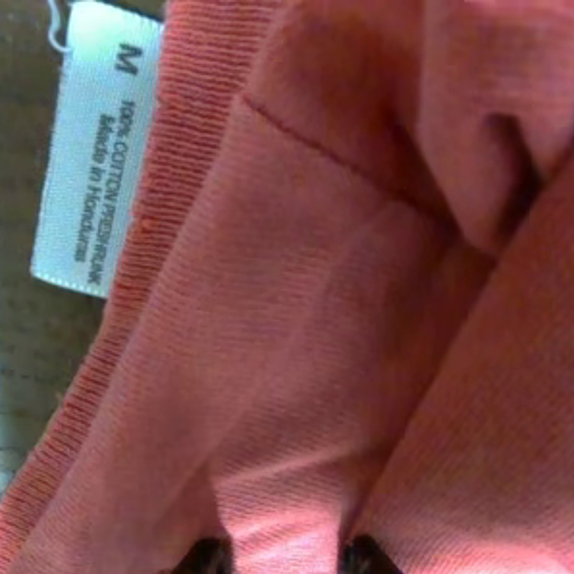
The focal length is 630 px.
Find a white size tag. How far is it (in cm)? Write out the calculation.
Pixel: (91, 170)
Opposite edges: (50, 142), (143, 154)
Size in pixels = sqrt((143 - 50)^2 + (154 - 142)^2) = 94 px
Real size ≈ 1.1 cm
Distance = focal length * real size / size in pixels = 630 * 1.1 / 94 = 7.4 cm
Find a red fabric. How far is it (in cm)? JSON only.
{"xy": [284, 482], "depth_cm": 9.0}
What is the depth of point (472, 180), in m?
0.076
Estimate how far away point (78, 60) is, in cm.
6.8
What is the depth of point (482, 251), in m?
0.081
